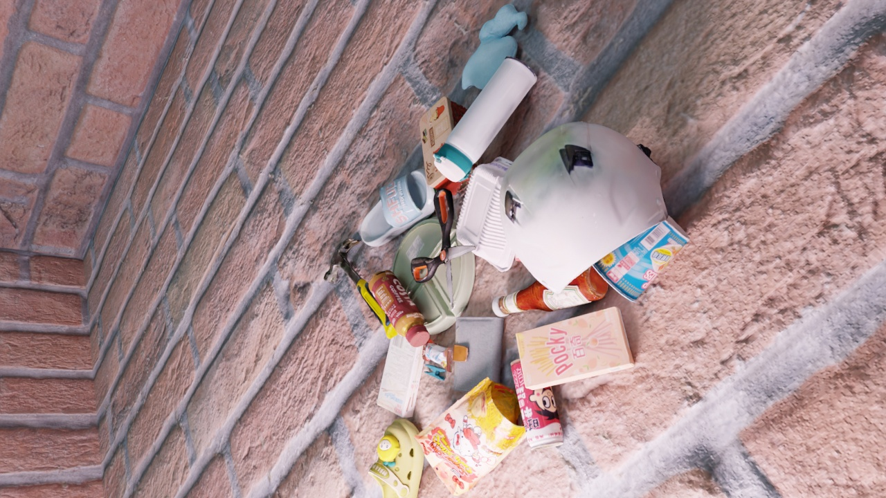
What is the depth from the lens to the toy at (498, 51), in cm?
115.1
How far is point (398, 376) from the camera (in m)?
1.212
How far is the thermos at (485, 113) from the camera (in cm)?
107.7
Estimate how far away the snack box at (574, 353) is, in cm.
91.5
